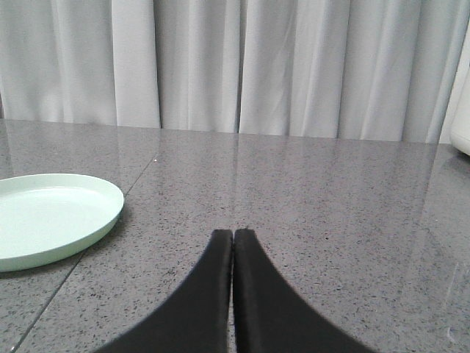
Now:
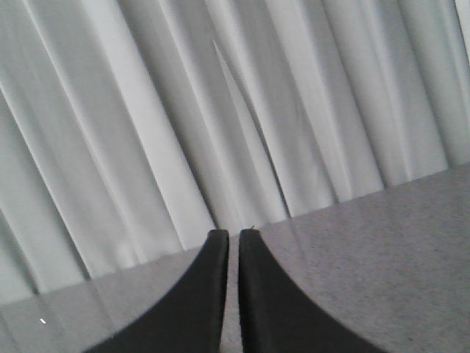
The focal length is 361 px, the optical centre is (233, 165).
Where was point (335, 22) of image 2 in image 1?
out of view
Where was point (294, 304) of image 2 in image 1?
on the gripper
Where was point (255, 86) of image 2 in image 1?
out of view
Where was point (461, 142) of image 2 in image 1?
[422, 119]
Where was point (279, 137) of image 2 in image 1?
[259, 45]
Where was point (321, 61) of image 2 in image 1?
out of view
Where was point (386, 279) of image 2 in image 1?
[315, 192]
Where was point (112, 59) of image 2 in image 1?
out of view
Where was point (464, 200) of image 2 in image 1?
[408, 160]
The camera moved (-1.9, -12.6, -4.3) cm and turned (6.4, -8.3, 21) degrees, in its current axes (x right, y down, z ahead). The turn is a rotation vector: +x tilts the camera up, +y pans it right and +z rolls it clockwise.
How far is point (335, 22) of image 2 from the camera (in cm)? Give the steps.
Match in image 1: out of view, so can't triangulate
Depth ≈ 75.2 cm
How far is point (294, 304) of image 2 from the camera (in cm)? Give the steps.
Match in image 1: it moves with the camera, so can't triangulate
Depth ≈ 7.4 cm
